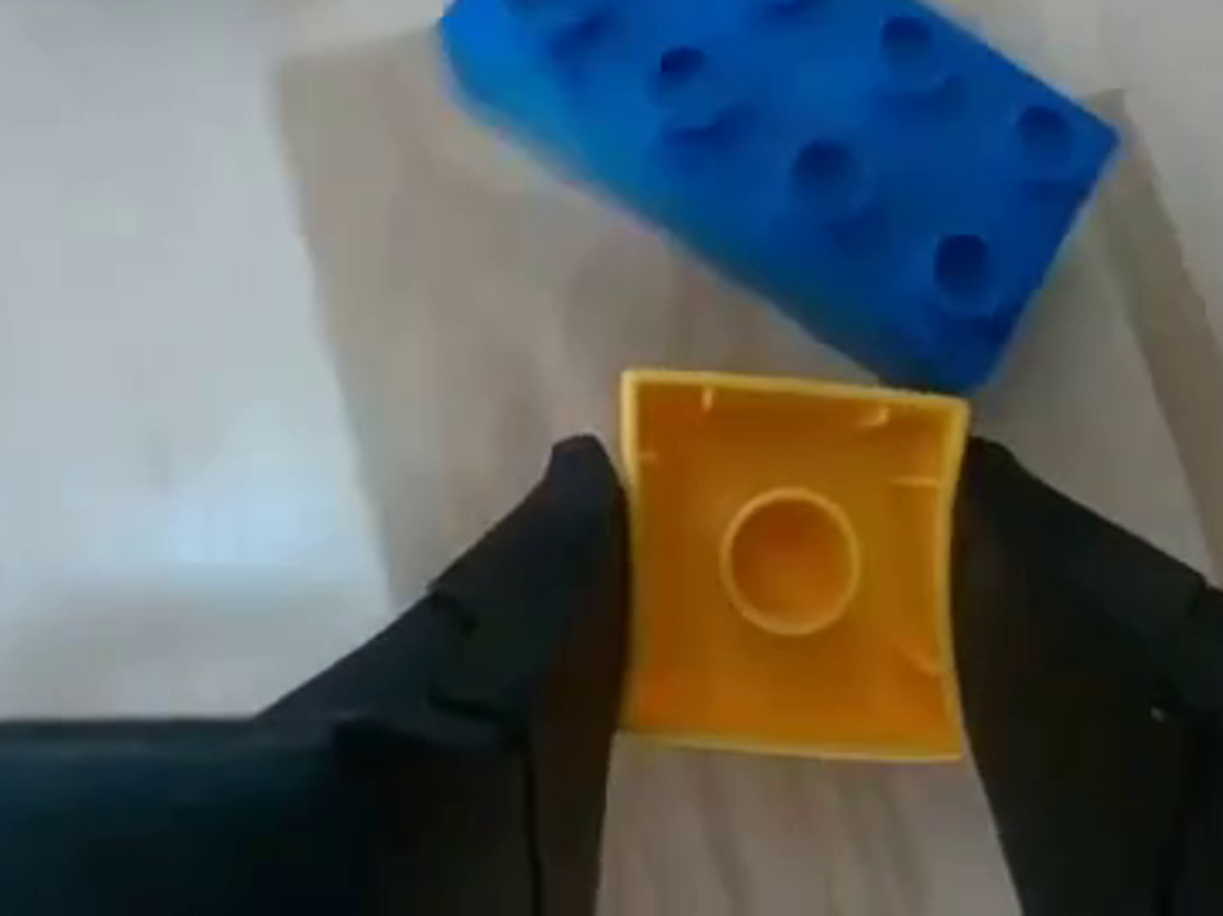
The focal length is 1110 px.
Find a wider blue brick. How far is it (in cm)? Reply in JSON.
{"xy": [679, 42], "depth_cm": 10.4}
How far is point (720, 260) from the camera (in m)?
0.115
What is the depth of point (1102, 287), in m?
0.128
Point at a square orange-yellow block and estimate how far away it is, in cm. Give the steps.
Position in the image: (792, 475)
Endpoints: (791, 750), (795, 382)
Size in the image = √((795 − 791)² + (750 − 382)²) = 368 px
Physical size ≈ 3.3 cm
Distance from the camera = focal length × physical size / size in the image = 1110 × 3.3 / 368 = 10.0 cm
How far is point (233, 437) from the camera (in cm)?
11.3
